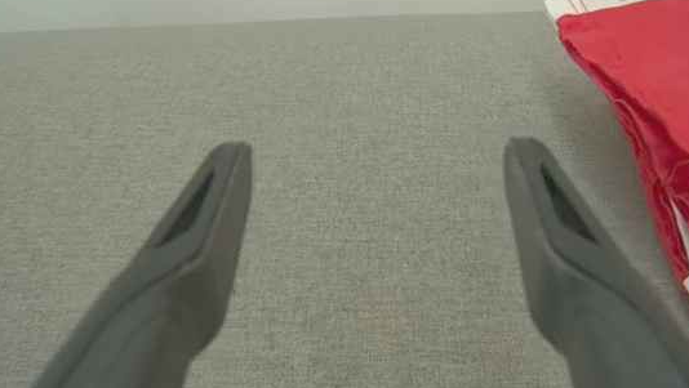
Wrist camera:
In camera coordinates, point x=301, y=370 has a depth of 23 cm.
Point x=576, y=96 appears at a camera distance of 34 cm.
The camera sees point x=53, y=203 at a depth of 31 cm.
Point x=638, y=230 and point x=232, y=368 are 17 cm apart.
